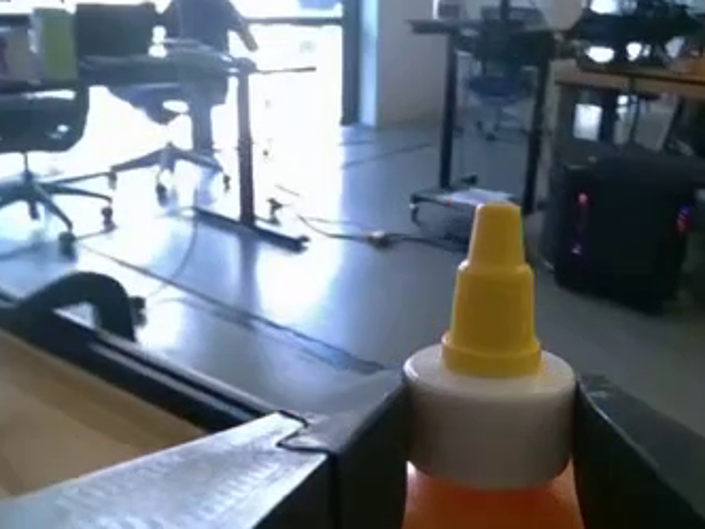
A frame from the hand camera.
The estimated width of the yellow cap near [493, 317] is 1 centimetre.
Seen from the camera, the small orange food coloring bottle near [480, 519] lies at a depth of 10 centimetres.
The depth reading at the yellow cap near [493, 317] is 10 centimetres.
